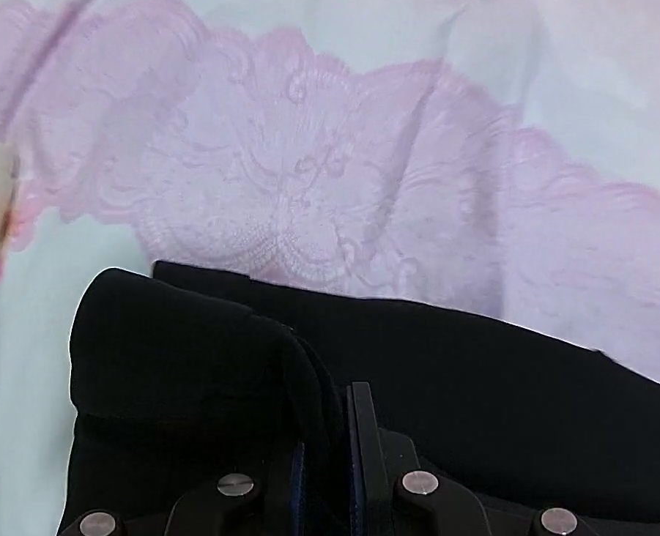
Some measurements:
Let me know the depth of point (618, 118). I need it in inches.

7.8 in

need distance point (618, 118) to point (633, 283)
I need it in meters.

0.089 m

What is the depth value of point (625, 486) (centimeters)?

15.9 cm

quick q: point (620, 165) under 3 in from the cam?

no

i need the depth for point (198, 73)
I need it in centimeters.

19.8 cm

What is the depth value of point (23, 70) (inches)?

7.9 in

